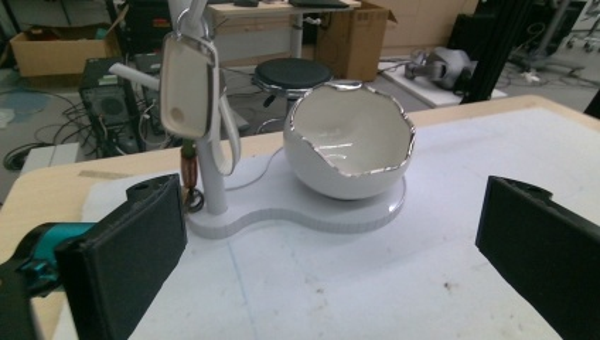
Question: What's the z-distance of the white stand at [276, 199] from the camera, in centimetres? Round it. Write numbers in words.
Answer: Thirty-three centimetres.

Question: What's the z-distance of the white egg-shaped bowl at [348, 131] from the camera, in centimetres? Round it. Write numbers in words.
Answer: Thirty-seven centimetres.

Question: Tell me the width of the white egg-shaped bowl at [348, 131] in the real world. Use centimetres. Round it. Write numbers in words.
Answer: Twelve centimetres.

